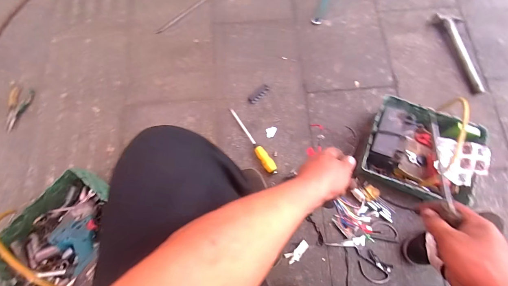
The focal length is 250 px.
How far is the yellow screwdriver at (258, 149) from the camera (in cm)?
76.5
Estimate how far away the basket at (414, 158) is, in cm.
69.5
